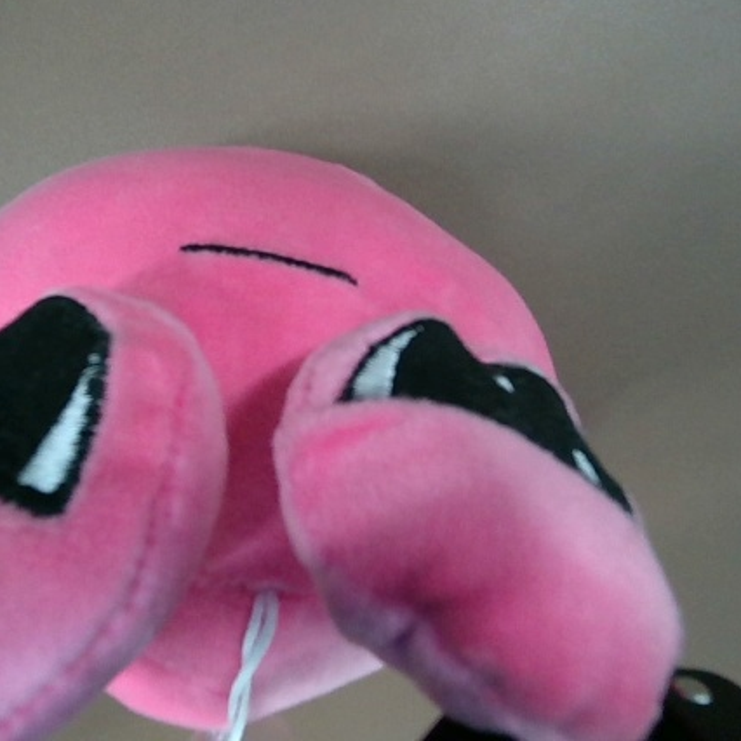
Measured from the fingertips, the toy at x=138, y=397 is 0.08 meters away.
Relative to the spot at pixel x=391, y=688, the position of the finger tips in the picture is higher.
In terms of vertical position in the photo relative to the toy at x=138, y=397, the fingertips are further down.
